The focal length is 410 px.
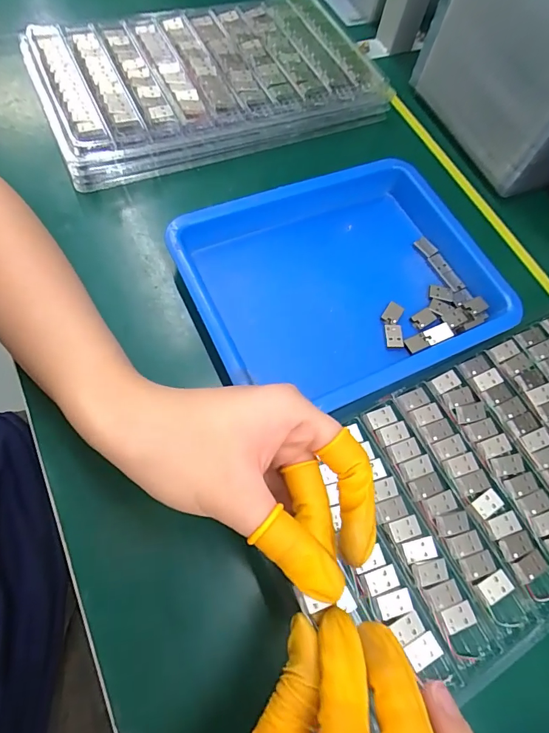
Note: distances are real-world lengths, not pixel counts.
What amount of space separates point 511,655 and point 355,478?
0.15 meters

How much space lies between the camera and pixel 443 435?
0.27 meters

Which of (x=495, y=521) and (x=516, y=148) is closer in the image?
(x=495, y=521)

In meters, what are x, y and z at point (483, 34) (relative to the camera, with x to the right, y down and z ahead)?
(0.192, -0.305, 0.379)

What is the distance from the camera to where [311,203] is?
32.9 cm

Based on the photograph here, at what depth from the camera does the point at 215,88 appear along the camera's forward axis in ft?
1.17

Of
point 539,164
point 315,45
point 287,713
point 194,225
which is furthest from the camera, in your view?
point 315,45

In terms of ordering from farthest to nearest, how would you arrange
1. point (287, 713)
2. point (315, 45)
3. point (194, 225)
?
point (315, 45) > point (194, 225) > point (287, 713)

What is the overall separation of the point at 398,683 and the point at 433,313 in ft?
0.77

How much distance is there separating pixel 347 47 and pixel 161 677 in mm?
528

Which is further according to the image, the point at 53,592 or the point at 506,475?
the point at 53,592

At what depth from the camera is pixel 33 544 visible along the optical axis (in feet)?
1.15

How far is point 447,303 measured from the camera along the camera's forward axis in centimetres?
31.2

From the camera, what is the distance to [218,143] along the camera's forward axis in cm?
34.9

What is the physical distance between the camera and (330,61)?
38.6 cm

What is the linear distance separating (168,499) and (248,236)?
21.9cm

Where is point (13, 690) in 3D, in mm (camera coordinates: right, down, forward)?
(-192, 238, 303)

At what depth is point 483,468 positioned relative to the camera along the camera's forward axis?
263mm

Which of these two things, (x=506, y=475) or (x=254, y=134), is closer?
(x=506, y=475)

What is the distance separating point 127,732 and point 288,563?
128mm

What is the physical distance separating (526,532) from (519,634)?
55mm

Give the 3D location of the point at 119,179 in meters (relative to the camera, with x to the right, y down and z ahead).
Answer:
(-0.125, -0.151, 0.334)

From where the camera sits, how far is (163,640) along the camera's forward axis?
0.22 meters
